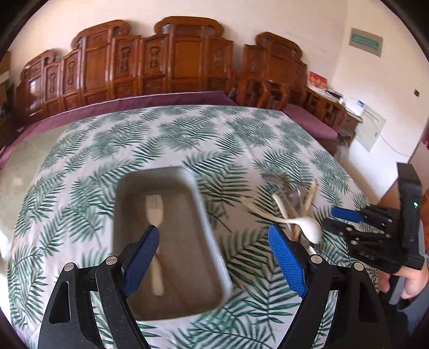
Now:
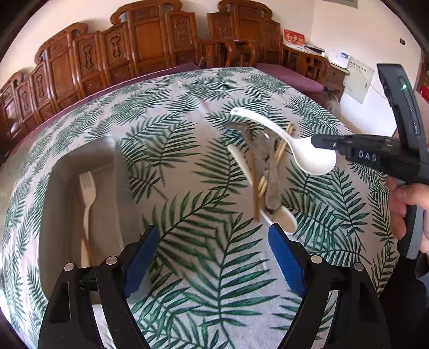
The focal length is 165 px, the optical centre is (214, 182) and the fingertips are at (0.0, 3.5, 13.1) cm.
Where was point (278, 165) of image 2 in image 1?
[306, 215]
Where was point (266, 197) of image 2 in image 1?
[300, 240]
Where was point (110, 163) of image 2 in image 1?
[178, 191]
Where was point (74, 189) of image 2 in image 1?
[129, 205]
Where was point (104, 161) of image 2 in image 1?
[170, 187]
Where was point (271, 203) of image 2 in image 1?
[304, 245]
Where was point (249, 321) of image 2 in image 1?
[285, 319]
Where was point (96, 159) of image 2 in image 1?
[163, 183]
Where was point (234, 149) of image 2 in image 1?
[276, 198]
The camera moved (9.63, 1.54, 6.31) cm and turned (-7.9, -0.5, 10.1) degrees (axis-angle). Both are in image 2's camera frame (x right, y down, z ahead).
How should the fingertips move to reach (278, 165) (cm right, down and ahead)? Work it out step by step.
In image 1: (306, 215)
Lens distortion: too large to triangulate
Depth ≈ 23.0 cm
Right of the camera ≈ 9.4 cm
Down from the camera ≈ -2.5 cm
From the fingertips = (right, down, depth) − fingertips = (9.4, -2.5, 23.0) − (0.0, 3.5, 13.1) = (9.4, -6.0, 9.9) cm
Between the fingers? no
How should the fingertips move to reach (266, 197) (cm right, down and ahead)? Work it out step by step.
In image 1: (300, 240)
Lens distortion: too large to triangulate
Depth ≈ 18.6 cm
Right of the camera ≈ 6.1 cm
Down from the camera ≈ 1.8 cm
From the fingertips = (right, down, depth) − fingertips = (6.1, 1.8, 18.6) − (0.0, 3.5, 13.1) = (6.1, -1.7, 5.5) cm
Between the fingers? no
